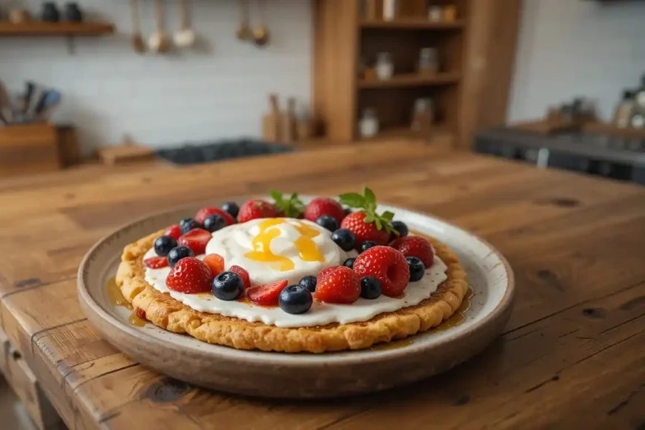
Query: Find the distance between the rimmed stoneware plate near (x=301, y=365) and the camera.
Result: about 36.7 cm
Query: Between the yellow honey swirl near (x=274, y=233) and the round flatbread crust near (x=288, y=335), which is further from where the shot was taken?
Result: the yellow honey swirl
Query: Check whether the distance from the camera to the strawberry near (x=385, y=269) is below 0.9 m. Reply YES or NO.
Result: YES
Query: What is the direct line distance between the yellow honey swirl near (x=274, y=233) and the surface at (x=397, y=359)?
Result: about 15.1 cm
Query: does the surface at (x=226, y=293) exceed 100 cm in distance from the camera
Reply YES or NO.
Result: NO
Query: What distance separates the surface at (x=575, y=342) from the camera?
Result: about 43.3 cm
